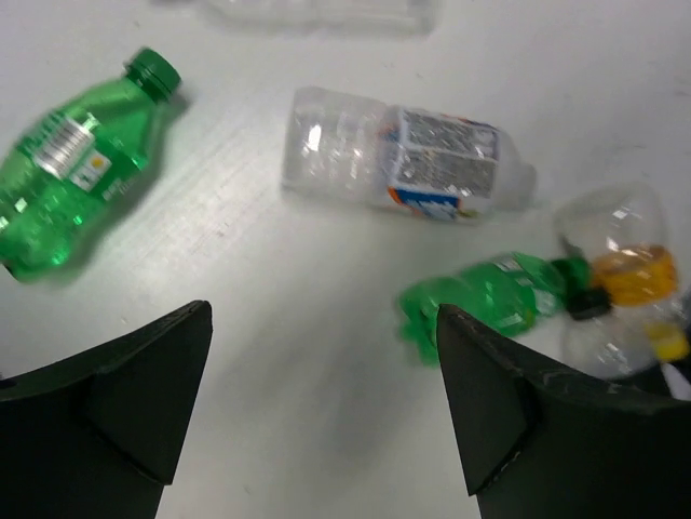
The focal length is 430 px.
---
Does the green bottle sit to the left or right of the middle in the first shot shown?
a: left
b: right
a
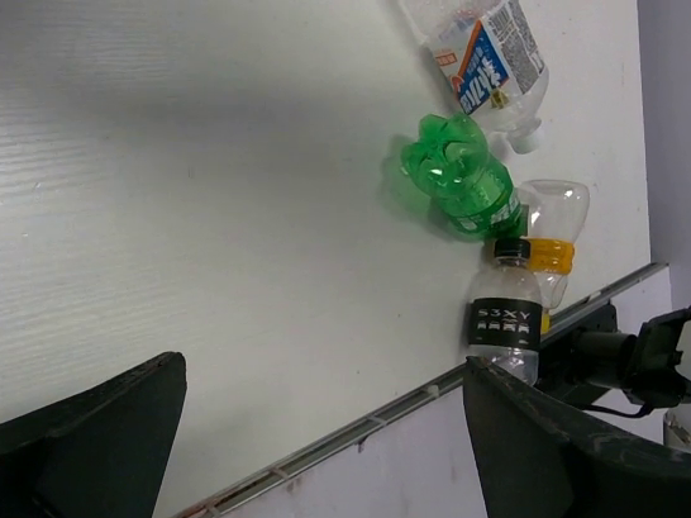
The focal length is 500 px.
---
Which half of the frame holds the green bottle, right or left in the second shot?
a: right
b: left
a
